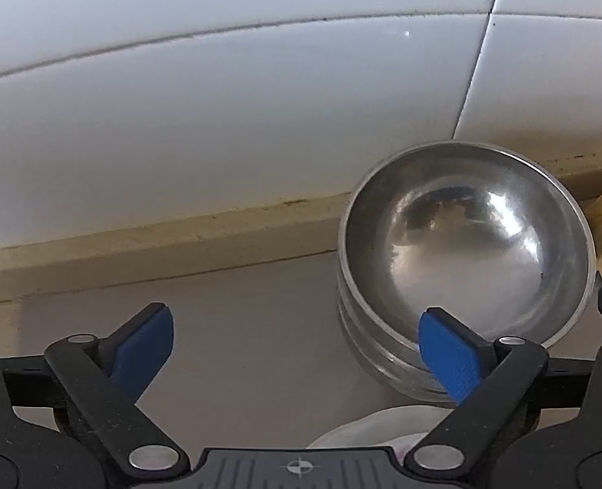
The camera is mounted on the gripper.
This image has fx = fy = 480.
Which is farther away in this picture, the surface at x=311, y=281 or the surface at x=280, y=135?
surface at x=311, y=281
Check: the surface at x=221, y=457 nearer than 1.4 inches to camera? (Y/N)
N
I want to know how far the surface at x=322, y=234 is from the surface at x=280, y=135. Use inches. Number only.
3.5
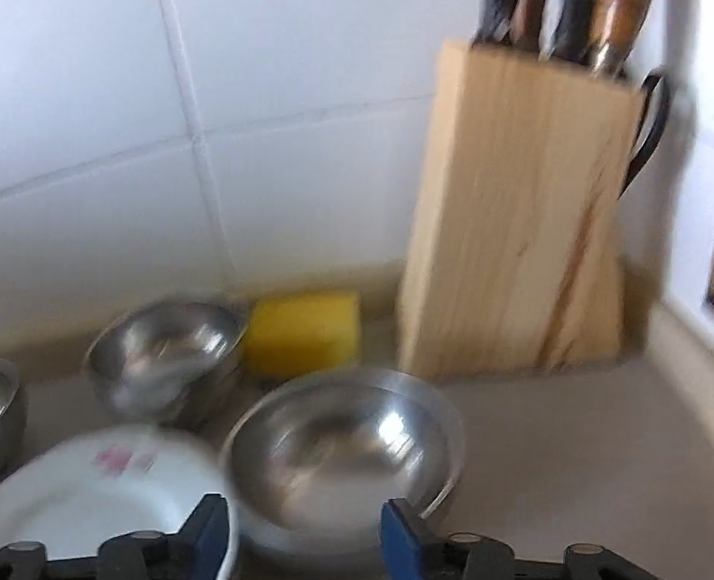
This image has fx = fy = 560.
Which is farther away in this picture, the surface at x=519, y=452 or the surface at x=99, y=256?
surface at x=99, y=256
Check: the surface at x=693, y=115 nearer than 6 inches to camera? (Y/N)
N
I want to know how far the surface at x=618, y=23 is from the surface at x=493, y=432. Use inches. Number only.
10.0
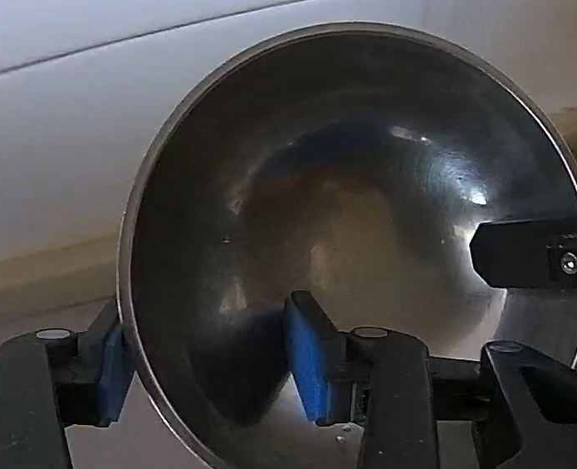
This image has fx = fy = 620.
Which is farther away in this picture, the surface at x=364, y=287 or the surface at x=281, y=2?
surface at x=281, y=2
Check: the surface at x=36, y=202 nearer than 20 inches to camera? (Y/N)
Y
I want to know how far the surface at x=328, y=44 is from the surface at x=396, y=114. Use inches. Number only.
1.2
